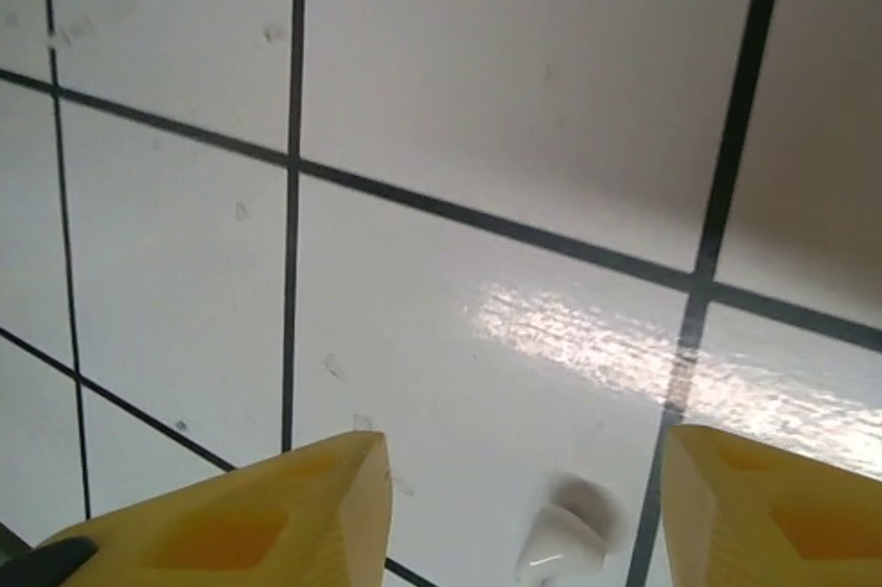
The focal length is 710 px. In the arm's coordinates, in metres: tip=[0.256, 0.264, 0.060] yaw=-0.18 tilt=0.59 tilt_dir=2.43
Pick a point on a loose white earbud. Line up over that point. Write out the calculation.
Loose white earbud: pixel (561, 541)
Where the gripper would land: (650, 343)
Error right in the picture ~ -0.018 m
Error up in the picture ~ -0.047 m
Picture right, in the arm's axes = (cos(yaw), sin(yaw)) = (cos(-0.18), sin(-0.18)) = (0.984, -0.179)
Picture up, in the arm's axes = (-sin(yaw), cos(yaw)) = (0.179, 0.984)
Move = error right * picture right + error up * picture up = -0.018 * (0.984, -0.179) + (-0.047) * (0.179, 0.984) = (-0.026, -0.043) m
Target = tip + move = (0.256, 0.264) + (-0.026, -0.043) = (0.230, 0.221) m
Distance to move = sqrt((-0.026)**2 + (-0.043)**2) = 0.050 m
Already lined up (within 0.02 m)? 0.050 >= 0.02, so no
